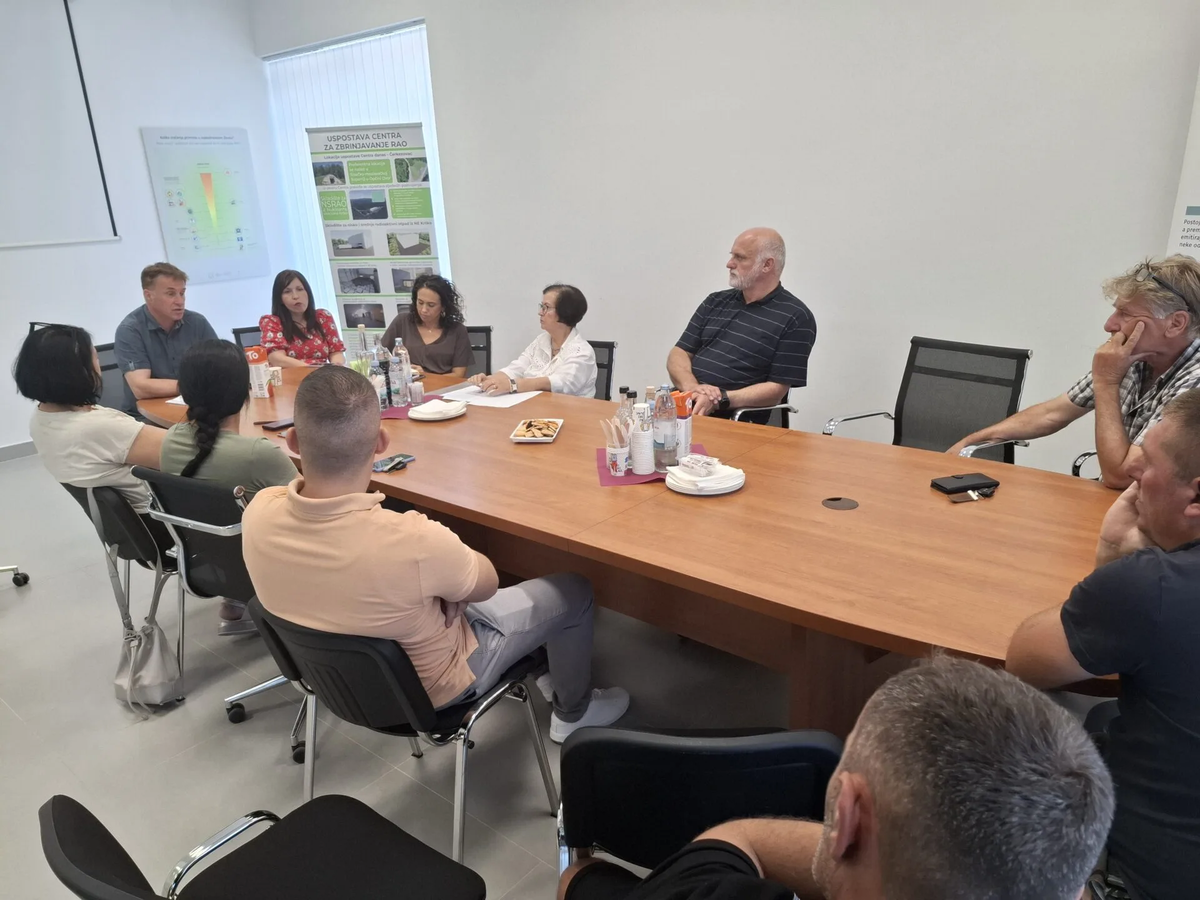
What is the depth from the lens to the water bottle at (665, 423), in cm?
256.4
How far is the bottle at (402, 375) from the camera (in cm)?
366.3
